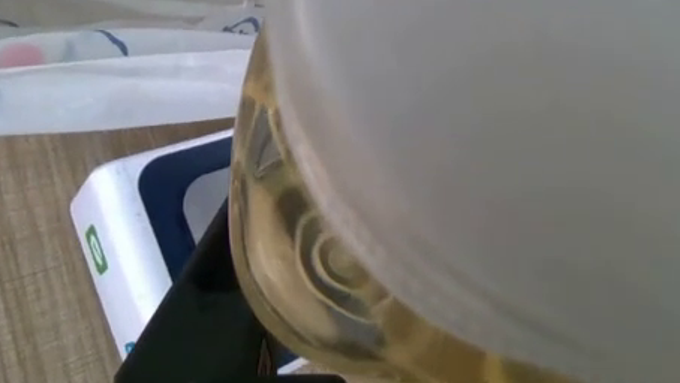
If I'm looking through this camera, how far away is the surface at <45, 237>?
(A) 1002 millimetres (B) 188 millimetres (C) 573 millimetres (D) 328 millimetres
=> B
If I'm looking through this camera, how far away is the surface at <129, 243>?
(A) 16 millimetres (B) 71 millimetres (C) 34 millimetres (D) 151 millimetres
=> D
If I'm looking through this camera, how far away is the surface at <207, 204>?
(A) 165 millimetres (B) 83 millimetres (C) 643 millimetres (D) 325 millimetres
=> A
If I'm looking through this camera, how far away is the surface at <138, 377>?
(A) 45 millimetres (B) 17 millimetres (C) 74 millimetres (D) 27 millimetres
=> C
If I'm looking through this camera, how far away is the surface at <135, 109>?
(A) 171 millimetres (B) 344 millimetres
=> A
